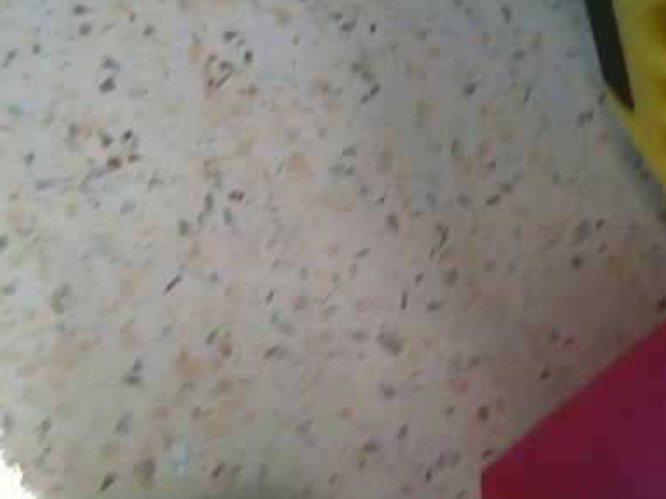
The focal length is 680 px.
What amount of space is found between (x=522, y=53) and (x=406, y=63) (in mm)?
23

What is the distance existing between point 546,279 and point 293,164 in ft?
0.161

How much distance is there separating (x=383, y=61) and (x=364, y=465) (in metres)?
0.070

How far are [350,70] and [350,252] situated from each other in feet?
0.106

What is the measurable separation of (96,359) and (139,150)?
34mm

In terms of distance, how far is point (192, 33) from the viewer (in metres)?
0.121

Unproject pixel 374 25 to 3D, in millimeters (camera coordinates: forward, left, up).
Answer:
(124, -8, 40)

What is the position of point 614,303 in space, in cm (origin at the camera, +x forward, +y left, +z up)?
(12.0, -5.2, -1.0)

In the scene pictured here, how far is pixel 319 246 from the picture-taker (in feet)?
0.383

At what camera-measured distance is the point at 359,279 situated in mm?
117

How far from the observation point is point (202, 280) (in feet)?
0.374

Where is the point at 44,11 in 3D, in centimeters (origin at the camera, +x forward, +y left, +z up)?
(11.9, 4.6, 3.8)

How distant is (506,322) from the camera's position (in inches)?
4.64

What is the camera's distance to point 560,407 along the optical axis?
0.380 feet

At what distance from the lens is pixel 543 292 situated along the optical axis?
0.119 metres

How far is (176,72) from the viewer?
119mm

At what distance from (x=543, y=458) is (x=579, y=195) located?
48 mm

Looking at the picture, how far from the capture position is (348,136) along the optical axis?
4.75 inches
